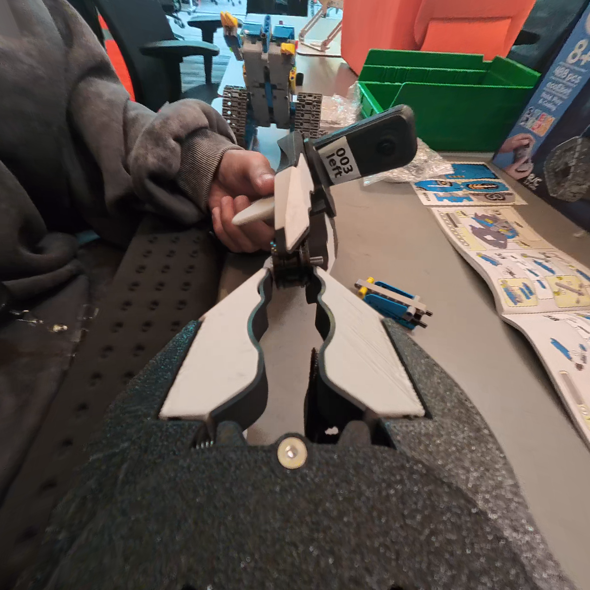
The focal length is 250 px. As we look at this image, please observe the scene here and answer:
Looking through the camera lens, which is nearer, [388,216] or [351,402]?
[351,402]

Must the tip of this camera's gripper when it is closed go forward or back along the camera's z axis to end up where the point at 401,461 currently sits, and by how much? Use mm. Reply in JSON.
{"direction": "back", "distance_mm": 102}

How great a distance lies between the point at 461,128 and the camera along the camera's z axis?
43.8 centimetres

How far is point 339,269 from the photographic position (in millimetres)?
288

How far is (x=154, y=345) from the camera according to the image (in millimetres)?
200

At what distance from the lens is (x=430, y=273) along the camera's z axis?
0.291m

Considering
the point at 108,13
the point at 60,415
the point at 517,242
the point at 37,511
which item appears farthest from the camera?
the point at 108,13

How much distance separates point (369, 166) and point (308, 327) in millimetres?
160

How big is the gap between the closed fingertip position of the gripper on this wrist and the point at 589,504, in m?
0.259

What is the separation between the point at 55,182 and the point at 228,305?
29.9cm

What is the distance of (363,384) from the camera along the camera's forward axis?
0.070m

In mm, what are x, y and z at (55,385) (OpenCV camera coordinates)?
(-221, 83, 228)

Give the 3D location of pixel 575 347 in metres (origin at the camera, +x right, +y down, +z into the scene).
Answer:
(0.256, 0.048, 0.226)

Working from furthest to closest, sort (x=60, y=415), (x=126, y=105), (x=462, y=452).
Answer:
(x=126, y=105), (x=60, y=415), (x=462, y=452)

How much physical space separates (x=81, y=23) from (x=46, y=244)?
217mm

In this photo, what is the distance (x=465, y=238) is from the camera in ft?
1.063

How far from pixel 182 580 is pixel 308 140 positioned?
0.790 ft

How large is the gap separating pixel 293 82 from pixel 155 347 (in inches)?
15.00

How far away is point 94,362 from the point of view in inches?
7.44

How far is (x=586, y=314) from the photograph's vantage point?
0.844 ft

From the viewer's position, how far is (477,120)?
0.429 m

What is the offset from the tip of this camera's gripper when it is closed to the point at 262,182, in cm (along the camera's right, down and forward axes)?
(-2.3, -6.6, 2.6)

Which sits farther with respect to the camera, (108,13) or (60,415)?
(108,13)

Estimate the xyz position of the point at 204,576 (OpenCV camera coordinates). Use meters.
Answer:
(-0.014, 0.042, 0.037)

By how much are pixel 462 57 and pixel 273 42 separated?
0.456 metres

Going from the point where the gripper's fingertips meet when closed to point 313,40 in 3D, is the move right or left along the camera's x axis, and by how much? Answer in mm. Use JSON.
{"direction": "right", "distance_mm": 68}

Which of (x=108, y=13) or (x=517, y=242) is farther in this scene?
(x=108, y=13)
